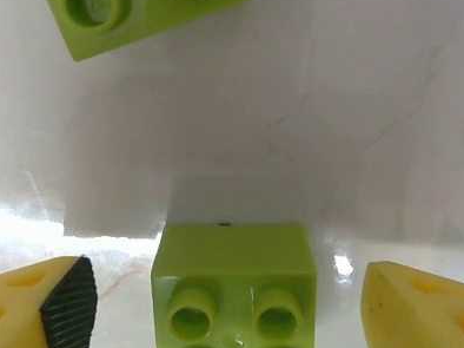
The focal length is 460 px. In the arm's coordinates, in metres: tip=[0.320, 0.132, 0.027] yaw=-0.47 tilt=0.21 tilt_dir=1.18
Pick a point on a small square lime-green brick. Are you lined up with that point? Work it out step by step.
Small square lime-green brick: at (233, 297)
Spot straight below the gripper: (228, 280)
Error right in the image ≈ 0.001 m
Error up in the image ≈ 0.000 m
Image right, in the arm's axes = (cos(yaw), sin(yaw)) = (cos(-0.47), sin(-0.47)) = (0.892, -0.453)
Image up, in the arm's axes = (-sin(yaw), cos(yaw)) = (0.453, 0.892)
Move = error right × image right + error up × image up = 0.001 × (0.892, -0.453) + 0.000 × (0.453, 0.892) = (0.001, 0.000) m
Goal = tip + move = (0.320, 0.132) + (0.001, 0.000) = (0.321, 0.132) m
Length of the move = √(0.001² + 0.000²) = 0.001 m
Lined up (within 0.02 m)? 0.001 < 0.02, so yes
